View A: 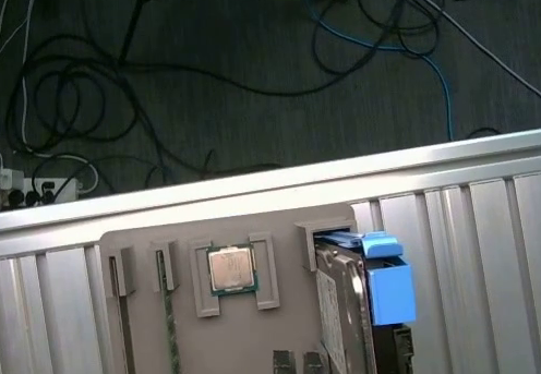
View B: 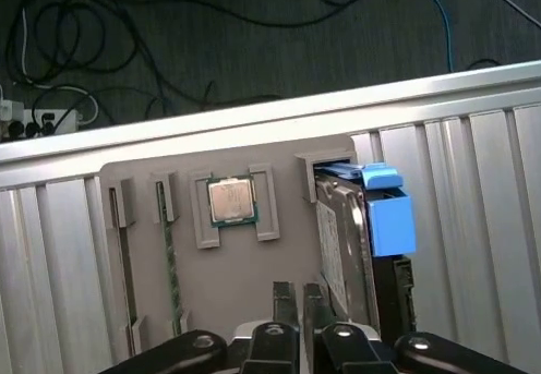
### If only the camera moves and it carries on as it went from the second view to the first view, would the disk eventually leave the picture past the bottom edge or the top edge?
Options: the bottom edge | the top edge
the bottom edge

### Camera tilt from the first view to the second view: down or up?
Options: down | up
down

